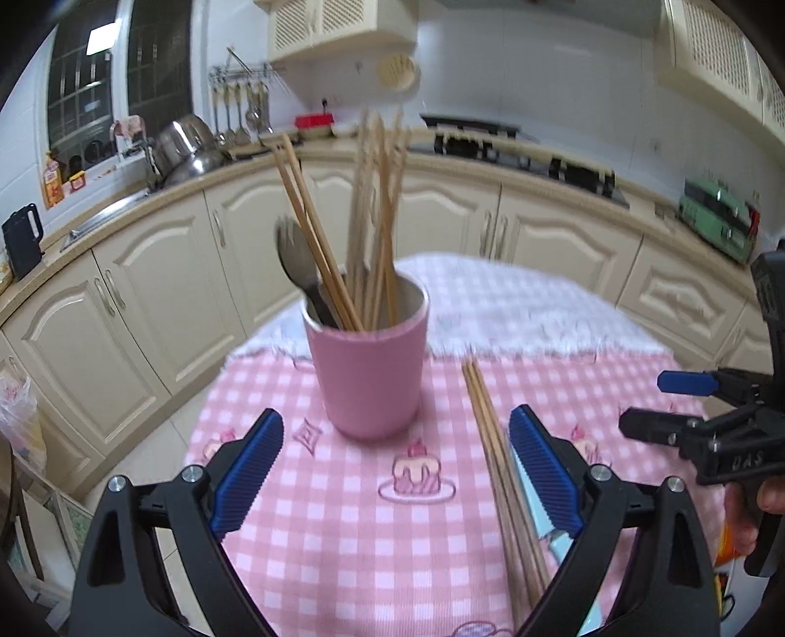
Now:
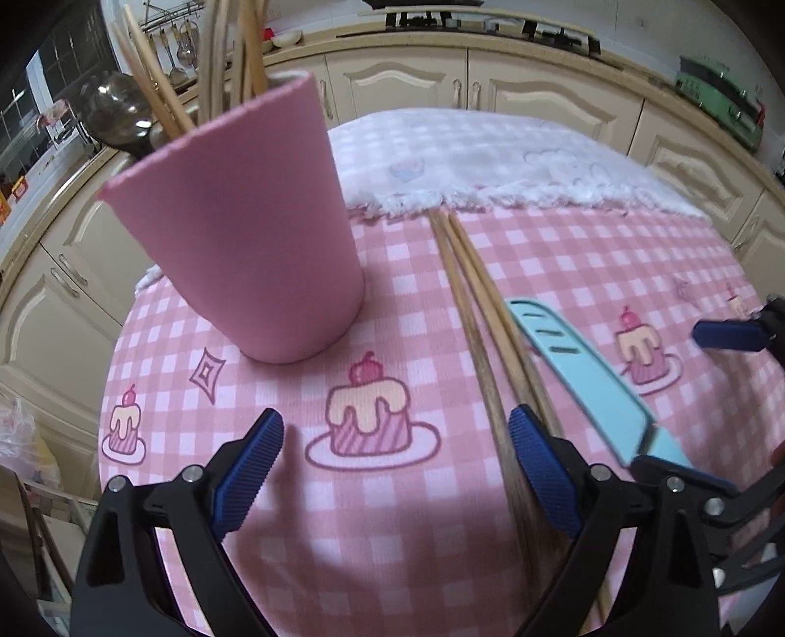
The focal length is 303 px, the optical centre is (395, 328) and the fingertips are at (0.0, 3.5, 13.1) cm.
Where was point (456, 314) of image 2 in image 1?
[473, 423]
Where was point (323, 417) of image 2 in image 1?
[390, 472]
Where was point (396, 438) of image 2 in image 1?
[431, 487]
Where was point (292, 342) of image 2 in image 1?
[374, 428]
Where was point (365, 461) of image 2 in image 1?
[413, 497]
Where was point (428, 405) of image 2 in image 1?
[450, 472]
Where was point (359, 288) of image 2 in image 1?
[416, 403]
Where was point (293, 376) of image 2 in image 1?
[372, 447]
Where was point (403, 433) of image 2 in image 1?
[436, 485]
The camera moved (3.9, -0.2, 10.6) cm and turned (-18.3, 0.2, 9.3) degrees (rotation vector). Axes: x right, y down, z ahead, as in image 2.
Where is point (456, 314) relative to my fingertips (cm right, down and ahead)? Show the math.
Same point in image 1: (473, 423)
Lens distortion: too large to triangulate
Depth by eye ≈ 14.3 cm
Right of the camera = (x - centre x) · depth / focal length = (456 - 395) · 14.3 / 303 = 2.9 cm
Down from the camera = (y - centre y) · depth / focal length = (314 - 328) · 14.3 / 303 = -0.7 cm
Offset = (right, down, depth) - fingertips = (2.9, -0.7, 14.3) - (0.0, 3.5, 13.1) = (2.9, -4.2, 1.2) cm
Between the fingers? no
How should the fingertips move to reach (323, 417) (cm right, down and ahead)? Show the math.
Same point in image 1: (390, 472)
Lens distortion: too large to triangulate
Depth by eye ≈ 12.3 cm
Right of the camera ≈ -3.1 cm
Down from the camera ≈ 3.8 cm
Offset = (right, down, depth) - fingertips = (-3.1, 3.8, 12.3) - (0.0, 3.5, 13.1) = (-3.1, 0.3, -0.8) cm
Between the fingers? maybe
